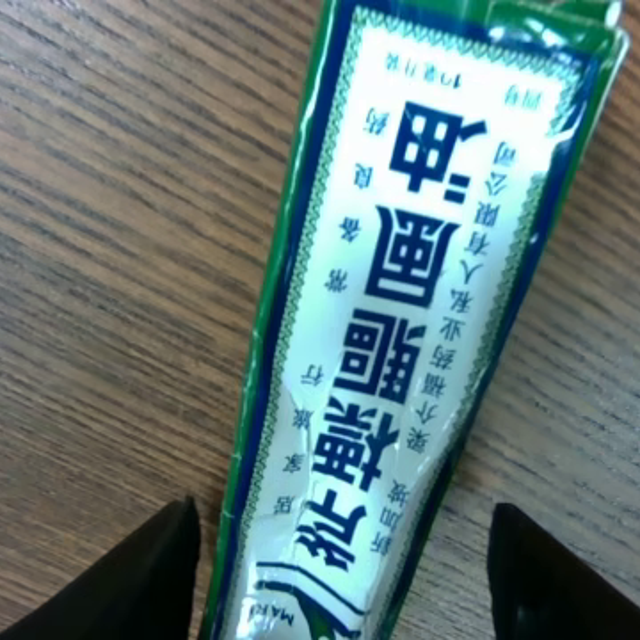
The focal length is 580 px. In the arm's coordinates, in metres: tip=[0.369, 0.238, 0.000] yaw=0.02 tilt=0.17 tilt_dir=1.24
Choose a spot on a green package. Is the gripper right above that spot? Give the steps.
Green package: at (457, 88)
Where the gripper would land: (341, 530)
Error right in the picture ≈ 0.010 m
Error up in the picture ≈ 0.066 m
Picture right, in the arm's axes = (cos(yaw), sin(yaw)) = (cos(0.02), sin(0.02)) = (1.000, 0.020)
Picture up, in the arm's axes = (-sin(yaw), cos(yaw)) = (-0.020, 1.000)
Move = error right × picture right + error up × picture up = 0.010 × (1.000, 0.020) + 0.066 × (-0.020, 1.000) = (0.009, 0.066) m
Goal = tip + move = (0.369, 0.238) + (0.009, 0.066) = (0.378, 0.304) m
Length of the move = √(0.009² + 0.066²) = 0.067 m
Lined up (within 0.02 m)? 0.067 ≥ 0.02, so no
